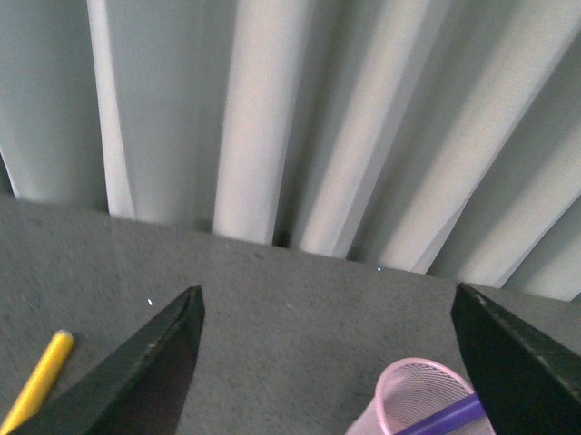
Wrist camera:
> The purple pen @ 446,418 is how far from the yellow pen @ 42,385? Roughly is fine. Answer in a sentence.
It's about 0.32 m.
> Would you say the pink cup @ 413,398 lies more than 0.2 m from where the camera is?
yes
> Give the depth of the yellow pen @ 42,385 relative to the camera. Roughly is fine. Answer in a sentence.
It's about 0.30 m away.
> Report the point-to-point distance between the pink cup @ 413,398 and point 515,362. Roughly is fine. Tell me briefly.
approx 0.26 m
